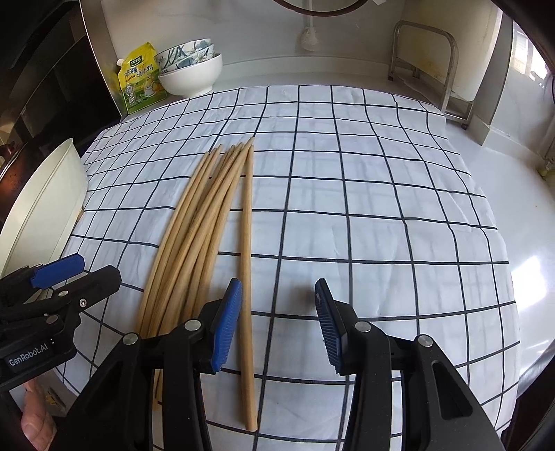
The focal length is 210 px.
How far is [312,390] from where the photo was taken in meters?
0.094

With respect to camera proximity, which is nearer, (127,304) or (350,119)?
(127,304)

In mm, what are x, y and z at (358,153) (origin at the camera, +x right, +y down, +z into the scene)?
(79, -83, 190)

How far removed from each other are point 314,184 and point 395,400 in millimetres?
170

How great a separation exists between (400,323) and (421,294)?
2.6 cm

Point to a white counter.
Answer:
(520, 194)

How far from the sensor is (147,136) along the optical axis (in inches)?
10.51

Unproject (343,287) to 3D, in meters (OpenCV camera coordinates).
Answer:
(0.040, 0.031, 0.126)

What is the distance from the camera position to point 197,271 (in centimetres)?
13.3

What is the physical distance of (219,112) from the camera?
264 millimetres

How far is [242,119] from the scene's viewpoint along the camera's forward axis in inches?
9.71

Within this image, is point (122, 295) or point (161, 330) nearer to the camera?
point (161, 330)

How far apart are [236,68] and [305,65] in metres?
0.154

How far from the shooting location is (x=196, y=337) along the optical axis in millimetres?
70

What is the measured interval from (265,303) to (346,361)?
6.9 cm

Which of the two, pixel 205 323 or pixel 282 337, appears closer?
pixel 205 323

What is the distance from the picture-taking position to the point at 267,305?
124 mm

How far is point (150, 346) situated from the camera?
0.221 ft
